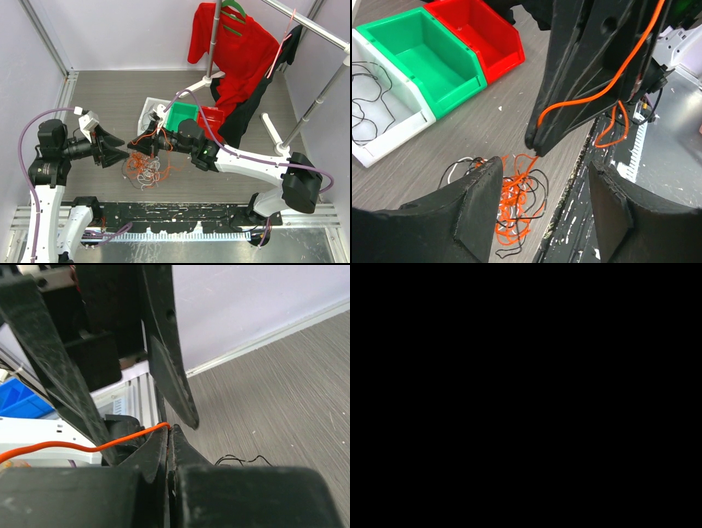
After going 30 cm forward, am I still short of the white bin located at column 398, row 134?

No.

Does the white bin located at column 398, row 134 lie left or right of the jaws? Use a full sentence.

To reach the white bin located at column 398, row 134, the hand has to go left.

